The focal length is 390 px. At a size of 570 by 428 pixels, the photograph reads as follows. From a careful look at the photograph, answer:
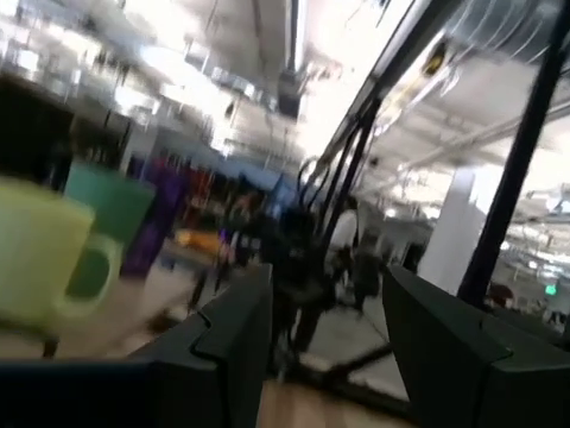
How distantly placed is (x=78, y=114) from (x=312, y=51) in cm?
284.4

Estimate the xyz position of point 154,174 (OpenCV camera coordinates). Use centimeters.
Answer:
(-16.6, -5.1, 50.0)

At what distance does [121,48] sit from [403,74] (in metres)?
3.511

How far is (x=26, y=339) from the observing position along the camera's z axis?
0.886ft

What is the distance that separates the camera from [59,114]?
14.330ft

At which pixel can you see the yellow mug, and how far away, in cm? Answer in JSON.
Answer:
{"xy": [19, 249], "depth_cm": 26.5}

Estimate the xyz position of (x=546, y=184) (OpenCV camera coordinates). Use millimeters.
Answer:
(2949, -329, 4187)

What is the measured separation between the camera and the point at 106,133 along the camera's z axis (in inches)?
191.40

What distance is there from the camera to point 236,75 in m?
4.632

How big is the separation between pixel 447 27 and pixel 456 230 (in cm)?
265.1

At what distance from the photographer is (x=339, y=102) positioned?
427.5 cm

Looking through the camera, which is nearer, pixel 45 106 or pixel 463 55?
pixel 463 55

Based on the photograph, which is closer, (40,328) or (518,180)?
(40,328)

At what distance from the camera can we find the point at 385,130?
4.524 meters

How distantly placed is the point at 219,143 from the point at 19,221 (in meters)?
4.871

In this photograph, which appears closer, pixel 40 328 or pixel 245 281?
pixel 245 281

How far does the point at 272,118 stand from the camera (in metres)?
4.955

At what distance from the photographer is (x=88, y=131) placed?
4.690m
